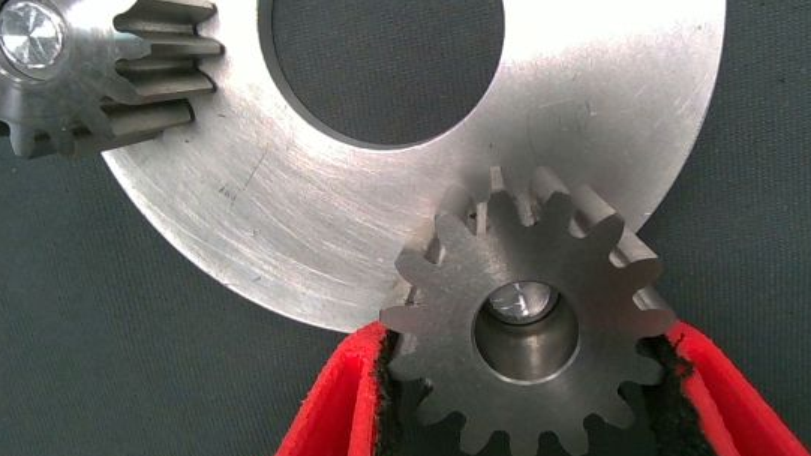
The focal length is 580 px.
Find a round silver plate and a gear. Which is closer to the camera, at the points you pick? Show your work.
Round silver plate: at (300, 213), depth ≈ 12.5 cm
Gear: at (522, 324), depth ≈ 9.4 cm
Comparison: 9.4 < 12.5
Closer to the camera: gear
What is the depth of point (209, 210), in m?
0.126
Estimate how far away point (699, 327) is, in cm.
13.2
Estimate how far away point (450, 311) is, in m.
0.081
